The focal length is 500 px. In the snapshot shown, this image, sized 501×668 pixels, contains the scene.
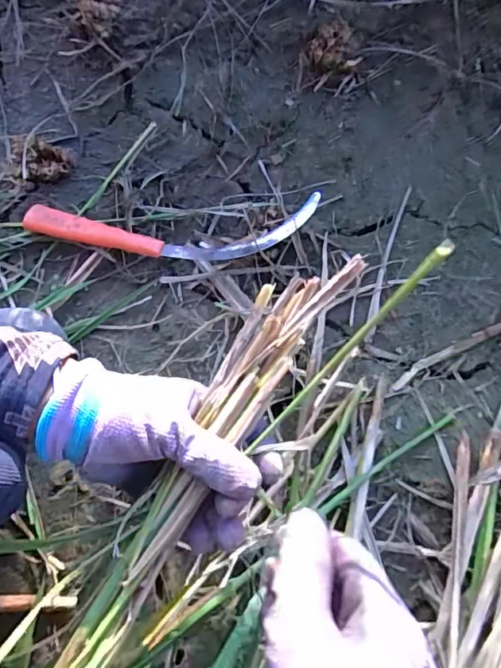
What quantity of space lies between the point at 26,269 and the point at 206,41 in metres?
0.297

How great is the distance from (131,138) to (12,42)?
0.533ft

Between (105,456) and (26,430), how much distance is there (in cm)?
5.4

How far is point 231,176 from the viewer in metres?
0.497

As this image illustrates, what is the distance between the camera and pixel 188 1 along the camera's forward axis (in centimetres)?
44.5

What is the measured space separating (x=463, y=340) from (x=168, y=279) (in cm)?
27.8

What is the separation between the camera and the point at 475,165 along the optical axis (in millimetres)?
521

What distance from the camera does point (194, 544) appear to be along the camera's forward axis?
0.341m

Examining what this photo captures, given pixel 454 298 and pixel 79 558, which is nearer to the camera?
pixel 79 558

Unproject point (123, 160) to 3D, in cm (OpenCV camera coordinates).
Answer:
(-13.1, -17.9, 48.0)

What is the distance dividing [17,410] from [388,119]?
441mm

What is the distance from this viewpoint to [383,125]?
50.8 centimetres

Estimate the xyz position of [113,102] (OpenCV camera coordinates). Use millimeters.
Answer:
(-143, -242, 477)

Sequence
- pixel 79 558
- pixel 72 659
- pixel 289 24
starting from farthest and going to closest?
1. pixel 289 24
2. pixel 79 558
3. pixel 72 659

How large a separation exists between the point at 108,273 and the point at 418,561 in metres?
0.361

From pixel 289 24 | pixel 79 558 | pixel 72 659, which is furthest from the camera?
pixel 289 24

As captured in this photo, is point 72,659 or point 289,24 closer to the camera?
point 72,659

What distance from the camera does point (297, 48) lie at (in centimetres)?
48.2

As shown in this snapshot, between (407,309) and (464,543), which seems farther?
(407,309)

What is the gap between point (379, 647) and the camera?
25.4 cm

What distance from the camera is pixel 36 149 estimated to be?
453mm

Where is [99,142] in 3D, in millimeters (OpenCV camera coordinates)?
(-160, -202, 486)

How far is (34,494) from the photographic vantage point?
435mm
